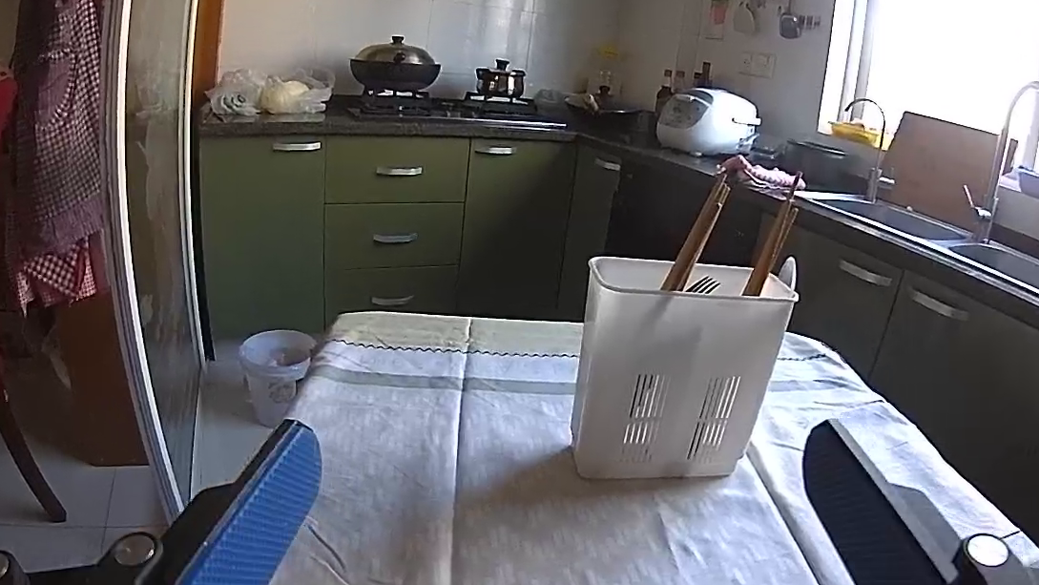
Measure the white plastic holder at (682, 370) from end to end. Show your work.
Actual size ≈ 15.9 cm
Edges: (670, 476), (695, 267)
Apparent size = √((695 - 670)² + (476 - 267)²) = 210 px
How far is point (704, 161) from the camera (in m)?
1.652
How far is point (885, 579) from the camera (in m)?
0.073
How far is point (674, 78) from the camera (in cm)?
220.8
